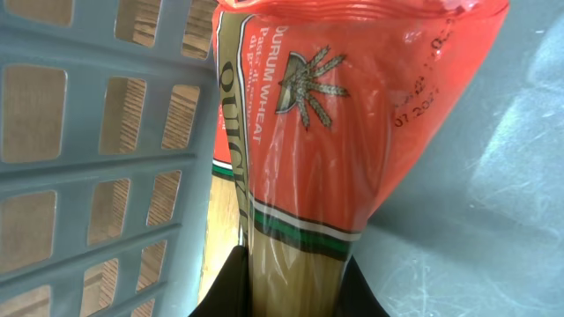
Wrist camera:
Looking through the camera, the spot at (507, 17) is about 83 mm away.
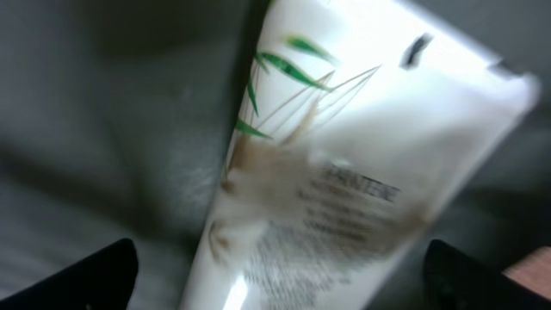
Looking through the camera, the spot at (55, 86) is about 90 mm away.
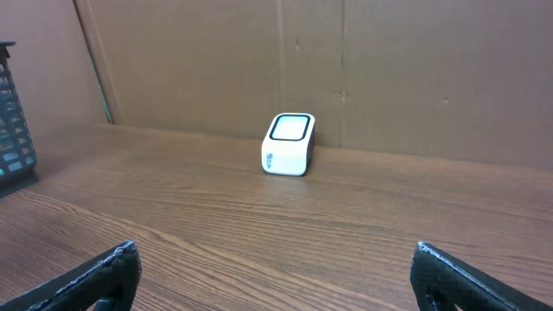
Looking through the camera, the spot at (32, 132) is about 906 mm away.
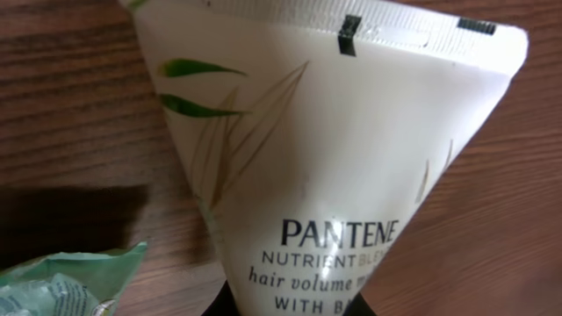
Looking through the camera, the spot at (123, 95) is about 133 mm away.
